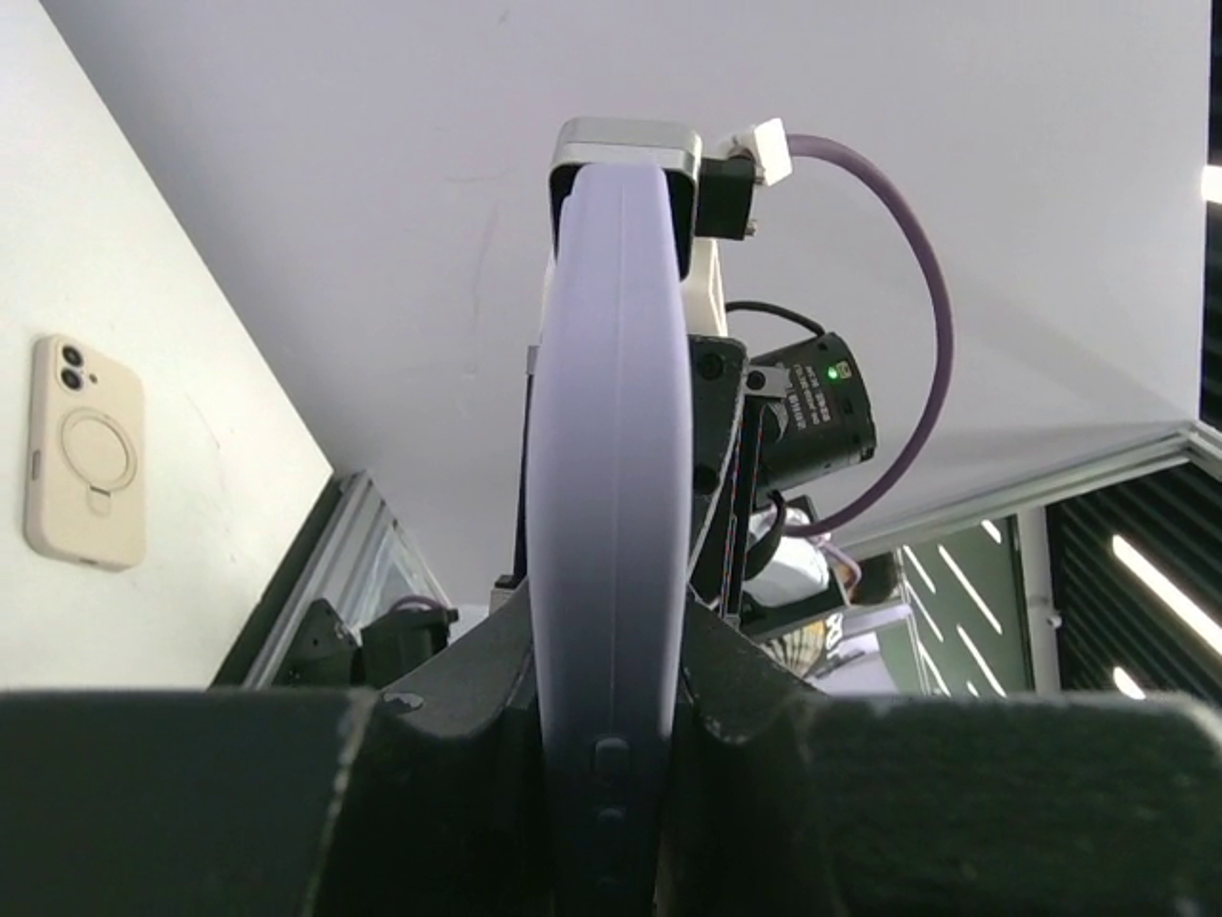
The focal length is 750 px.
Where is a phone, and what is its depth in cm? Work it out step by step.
Position in the image: (86, 405)
Endpoints: (29, 451), (142, 451)
Size in the image = 142 - 29 = 113 px
Real size ≈ 7.4 cm
Distance = focal length × real size / size in the image = 750 × 7.4 / 113 = 49.1 cm
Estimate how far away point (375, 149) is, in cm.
68.7
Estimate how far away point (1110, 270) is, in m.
0.764
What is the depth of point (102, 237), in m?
0.556
